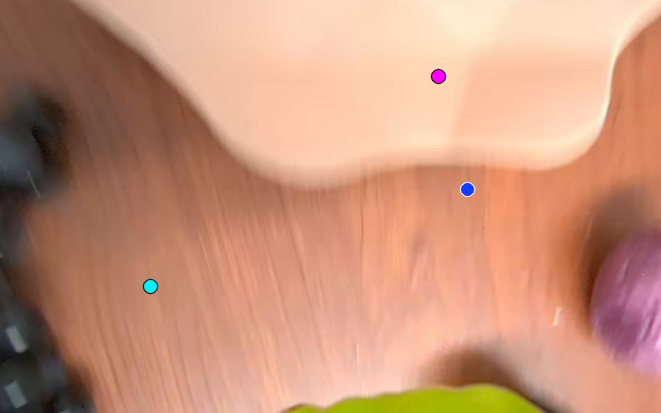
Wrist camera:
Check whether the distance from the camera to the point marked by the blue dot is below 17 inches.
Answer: yes
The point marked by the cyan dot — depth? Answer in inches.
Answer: 9.4 inches
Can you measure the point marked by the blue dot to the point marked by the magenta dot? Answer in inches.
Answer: 2.4 inches
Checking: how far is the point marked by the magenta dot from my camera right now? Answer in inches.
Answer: 8.3 inches
